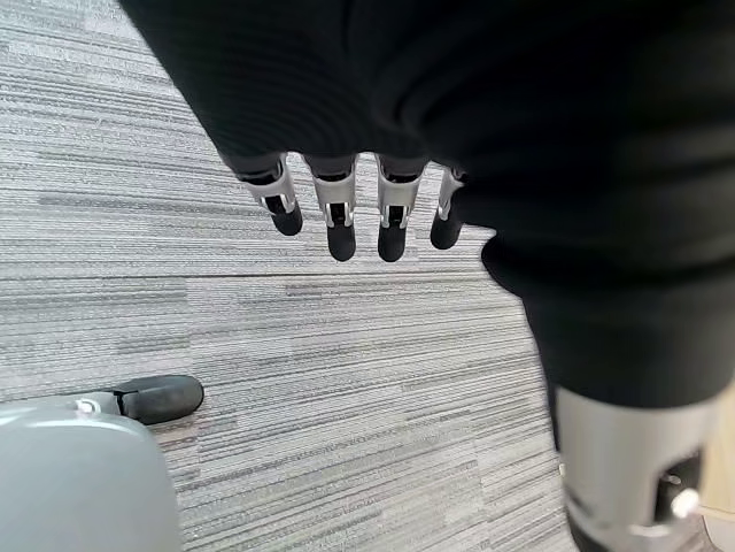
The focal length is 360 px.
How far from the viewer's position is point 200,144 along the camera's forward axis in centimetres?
51.6

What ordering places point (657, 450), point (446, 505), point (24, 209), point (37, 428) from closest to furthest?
point (657, 450)
point (37, 428)
point (24, 209)
point (446, 505)

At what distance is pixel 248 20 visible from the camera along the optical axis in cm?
5.7

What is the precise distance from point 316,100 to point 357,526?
0.627 m

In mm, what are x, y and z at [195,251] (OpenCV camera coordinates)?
(-251, -64, 501)

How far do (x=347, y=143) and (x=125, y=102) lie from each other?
1.844 feet

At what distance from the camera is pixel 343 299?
0.576m

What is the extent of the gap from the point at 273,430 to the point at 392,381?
0.659 feet

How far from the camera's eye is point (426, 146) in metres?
0.070

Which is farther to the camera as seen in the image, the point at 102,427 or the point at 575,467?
the point at 102,427

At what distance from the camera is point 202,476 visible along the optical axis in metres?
0.477

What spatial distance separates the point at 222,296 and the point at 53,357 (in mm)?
200

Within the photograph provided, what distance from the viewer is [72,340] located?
17.29 inches

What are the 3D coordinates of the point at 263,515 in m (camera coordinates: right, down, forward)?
(-0.157, 0.306, 0.504)

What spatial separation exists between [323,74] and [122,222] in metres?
0.522

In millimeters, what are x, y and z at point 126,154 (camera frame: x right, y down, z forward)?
(-333, -191, 480)

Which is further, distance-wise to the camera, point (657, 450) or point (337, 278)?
point (337, 278)

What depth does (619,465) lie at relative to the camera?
0.219 ft

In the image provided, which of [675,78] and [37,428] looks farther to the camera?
[37,428]

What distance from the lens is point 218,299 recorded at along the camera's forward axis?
506 millimetres

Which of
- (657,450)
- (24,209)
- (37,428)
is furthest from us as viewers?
(24,209)

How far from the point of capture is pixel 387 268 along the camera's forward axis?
617 mm

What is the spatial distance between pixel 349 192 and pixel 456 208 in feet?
0.342
